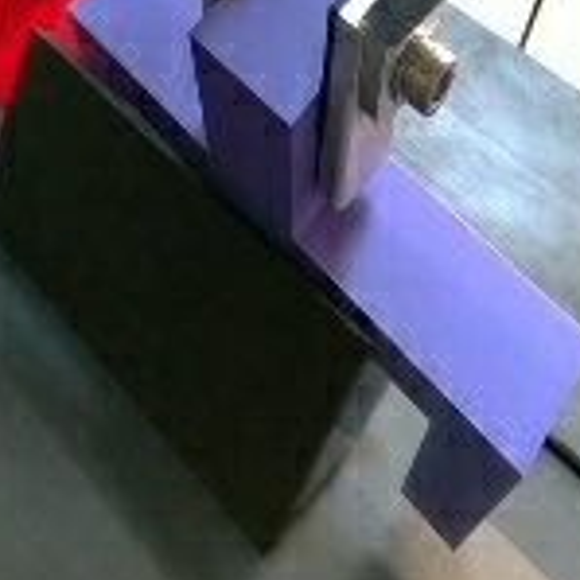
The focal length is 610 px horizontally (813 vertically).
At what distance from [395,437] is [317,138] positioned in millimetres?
135

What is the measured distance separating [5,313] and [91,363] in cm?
2.5

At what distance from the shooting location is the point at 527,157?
41.5 cm

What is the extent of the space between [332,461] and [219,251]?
0.07 m

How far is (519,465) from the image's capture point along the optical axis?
13.2 cm

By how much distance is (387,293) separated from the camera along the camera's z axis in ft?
0.47

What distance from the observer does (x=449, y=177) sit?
0.41m

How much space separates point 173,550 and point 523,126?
0.37 m

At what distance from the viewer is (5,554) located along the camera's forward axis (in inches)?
4.38

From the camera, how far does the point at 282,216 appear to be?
0.14 metres

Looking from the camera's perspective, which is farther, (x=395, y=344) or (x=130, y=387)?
(x=130, y=387)

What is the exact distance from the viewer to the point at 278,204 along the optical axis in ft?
0.47

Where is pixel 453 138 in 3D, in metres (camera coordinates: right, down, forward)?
(0.111, -0.078, 0.419)

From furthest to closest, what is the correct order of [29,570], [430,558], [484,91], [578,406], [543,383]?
[484,91] → [578,406] → [430,558] → [543,383] → [29,570]

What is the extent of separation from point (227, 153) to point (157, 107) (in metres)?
0.03

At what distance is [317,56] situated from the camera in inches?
5.00

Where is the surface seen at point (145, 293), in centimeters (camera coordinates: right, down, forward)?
(-3.9, 0.1, 16.1)

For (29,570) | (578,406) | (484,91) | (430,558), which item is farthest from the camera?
(484,91)

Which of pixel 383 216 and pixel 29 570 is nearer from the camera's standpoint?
pixel 29 570

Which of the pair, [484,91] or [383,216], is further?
[484,91]

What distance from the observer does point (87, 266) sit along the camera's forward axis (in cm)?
16.9

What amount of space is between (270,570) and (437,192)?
28.8 cm

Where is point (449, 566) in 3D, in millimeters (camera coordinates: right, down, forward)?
(50, 65, 199)
